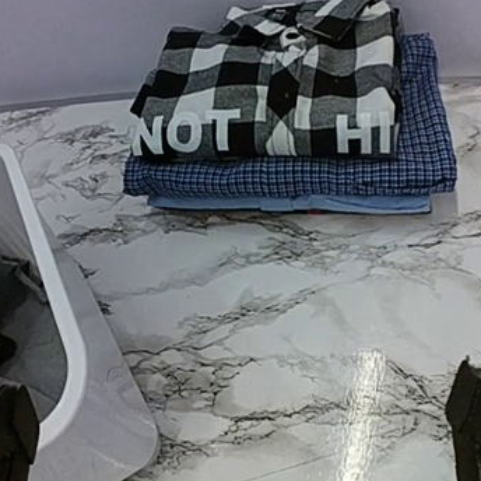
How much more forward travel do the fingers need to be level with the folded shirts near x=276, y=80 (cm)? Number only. 33.4
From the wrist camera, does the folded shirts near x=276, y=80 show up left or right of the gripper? right
